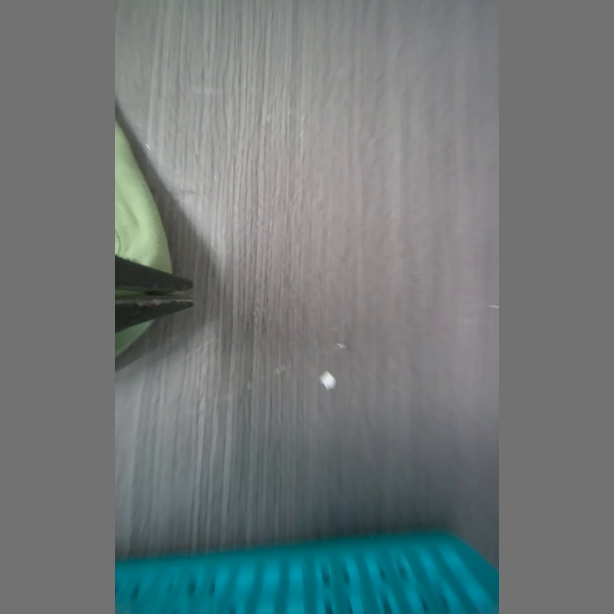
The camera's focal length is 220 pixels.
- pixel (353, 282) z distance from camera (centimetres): 12.5
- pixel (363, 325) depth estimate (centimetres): 12.3
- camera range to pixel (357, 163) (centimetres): 12.9
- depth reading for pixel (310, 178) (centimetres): 12.8
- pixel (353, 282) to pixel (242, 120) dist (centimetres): 11.6
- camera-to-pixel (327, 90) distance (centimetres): 13.2
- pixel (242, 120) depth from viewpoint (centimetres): 13.0
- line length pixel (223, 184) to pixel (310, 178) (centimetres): 4.8
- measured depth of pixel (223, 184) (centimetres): 12.7
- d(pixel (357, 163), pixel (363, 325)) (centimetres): 9.7
